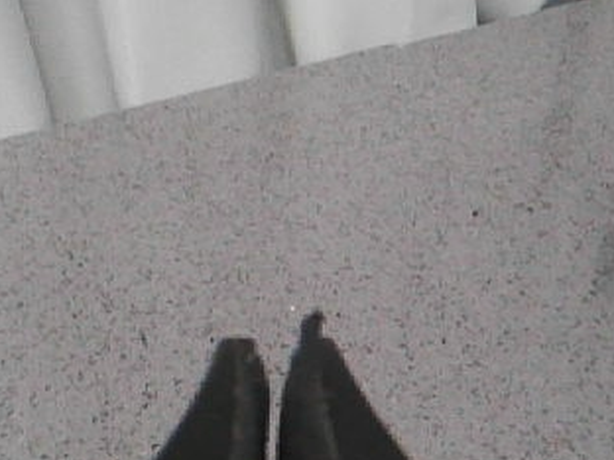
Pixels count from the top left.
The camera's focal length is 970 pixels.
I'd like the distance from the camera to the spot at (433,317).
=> approx. 420 millimetres
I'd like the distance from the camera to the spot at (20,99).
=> approx. 537 millimetres
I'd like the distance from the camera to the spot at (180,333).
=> approx. 418 millimetres
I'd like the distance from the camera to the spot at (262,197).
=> approx. 493 millimetres
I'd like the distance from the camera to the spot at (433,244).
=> approx. 459 millimetres
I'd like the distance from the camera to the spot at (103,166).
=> approx. 519 millimetres
